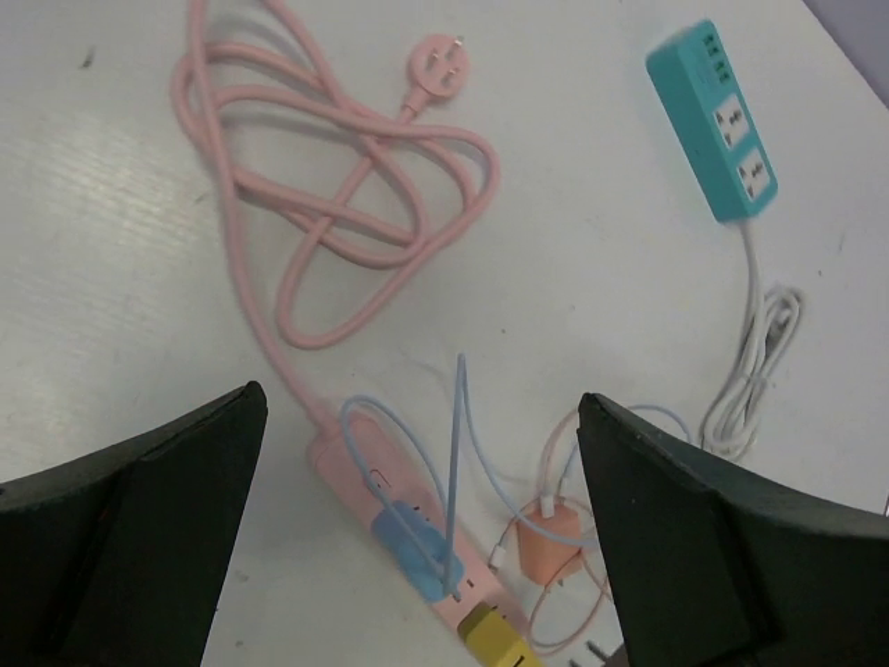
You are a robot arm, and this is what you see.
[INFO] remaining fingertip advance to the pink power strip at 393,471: 6.1 cm
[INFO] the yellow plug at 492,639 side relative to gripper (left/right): Right
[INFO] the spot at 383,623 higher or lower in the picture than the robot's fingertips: Lower
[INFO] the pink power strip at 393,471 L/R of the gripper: Left
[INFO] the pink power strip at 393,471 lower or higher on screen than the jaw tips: Lower
